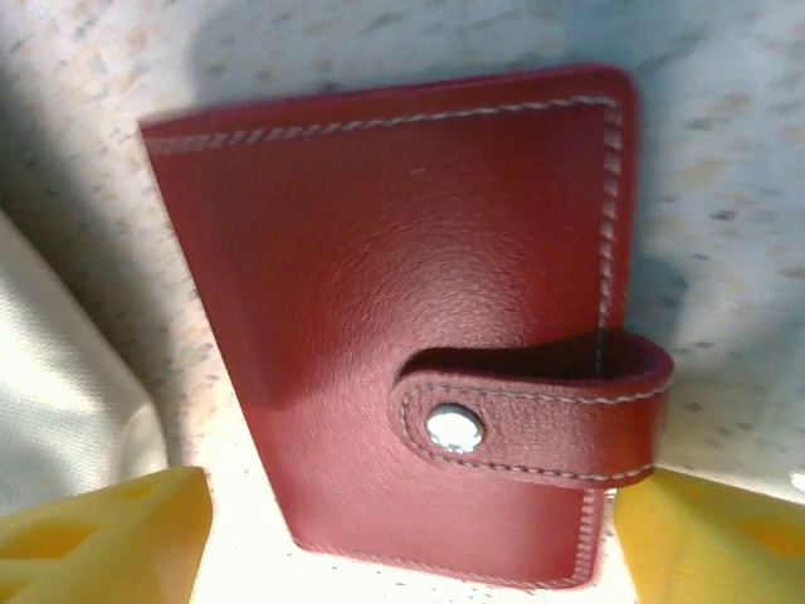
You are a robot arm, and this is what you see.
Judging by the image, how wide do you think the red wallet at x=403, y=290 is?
Around 71 millimetres.

